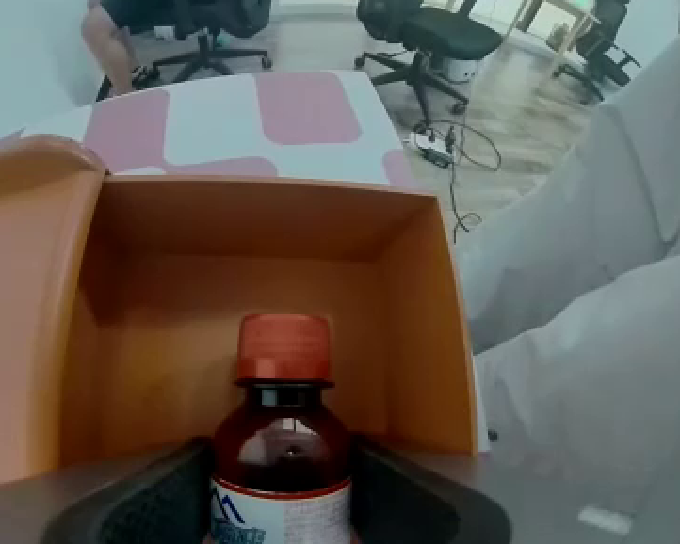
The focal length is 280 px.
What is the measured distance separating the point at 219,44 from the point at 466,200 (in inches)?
56.56

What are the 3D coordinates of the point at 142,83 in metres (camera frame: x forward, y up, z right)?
(1.161, 1.055, -1.004)

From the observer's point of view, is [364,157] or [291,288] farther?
[364,157]

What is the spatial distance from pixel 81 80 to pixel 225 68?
707mm

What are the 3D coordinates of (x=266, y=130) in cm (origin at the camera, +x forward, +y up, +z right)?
(17.2, 9.3, -4.5)

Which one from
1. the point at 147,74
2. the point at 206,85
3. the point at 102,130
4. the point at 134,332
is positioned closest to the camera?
the point at 134,332

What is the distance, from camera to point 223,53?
46.40 inches

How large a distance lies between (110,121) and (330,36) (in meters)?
2.127

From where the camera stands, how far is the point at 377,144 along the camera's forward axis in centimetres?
18.6

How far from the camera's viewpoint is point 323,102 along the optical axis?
19.3cm

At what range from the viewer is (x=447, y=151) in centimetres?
132.9

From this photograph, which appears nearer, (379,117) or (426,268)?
(426,268)

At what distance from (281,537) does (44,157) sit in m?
0.134

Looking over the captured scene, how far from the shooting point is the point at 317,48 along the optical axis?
5.175 feet

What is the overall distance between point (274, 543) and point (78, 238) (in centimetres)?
10.6

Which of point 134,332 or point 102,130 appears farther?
point 102,130

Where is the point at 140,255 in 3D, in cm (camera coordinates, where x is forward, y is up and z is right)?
(11.9, 1.0, -9.8)

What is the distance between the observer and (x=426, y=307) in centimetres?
11.6

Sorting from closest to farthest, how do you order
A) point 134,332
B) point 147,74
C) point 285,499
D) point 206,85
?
point 285,499
point 134,332
point 206,85
point 147,74

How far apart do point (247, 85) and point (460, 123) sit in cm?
166.4

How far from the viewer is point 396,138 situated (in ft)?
0.631

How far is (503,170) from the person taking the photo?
143.6cm

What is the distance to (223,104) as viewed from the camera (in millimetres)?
175
